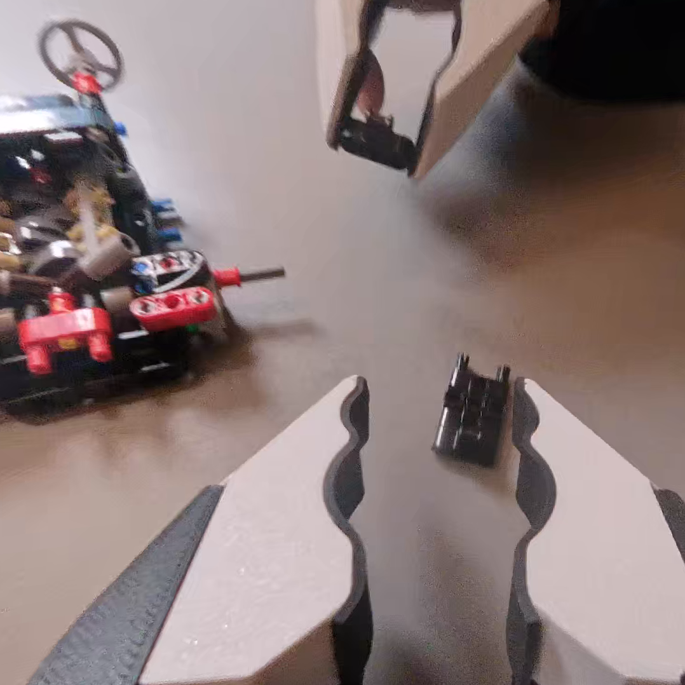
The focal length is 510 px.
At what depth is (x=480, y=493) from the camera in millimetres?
166

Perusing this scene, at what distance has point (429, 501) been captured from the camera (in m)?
0.17

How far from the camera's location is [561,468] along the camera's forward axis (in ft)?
0.29

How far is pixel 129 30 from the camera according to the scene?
0.973ft

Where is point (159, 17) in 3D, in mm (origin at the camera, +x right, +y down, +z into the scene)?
(-82, -151, 304)

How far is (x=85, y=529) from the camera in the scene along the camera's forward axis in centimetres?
16.6

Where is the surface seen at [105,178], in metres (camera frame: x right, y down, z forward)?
(-0.080, -0.054, 0.217)

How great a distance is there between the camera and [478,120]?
0.27 meters

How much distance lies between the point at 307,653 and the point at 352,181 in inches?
8.43

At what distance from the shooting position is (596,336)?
0.20m

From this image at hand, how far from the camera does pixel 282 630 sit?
0.07 metres

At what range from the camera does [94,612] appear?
7.3 centimetres

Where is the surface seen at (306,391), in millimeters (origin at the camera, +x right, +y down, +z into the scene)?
(-11, 20, 190)
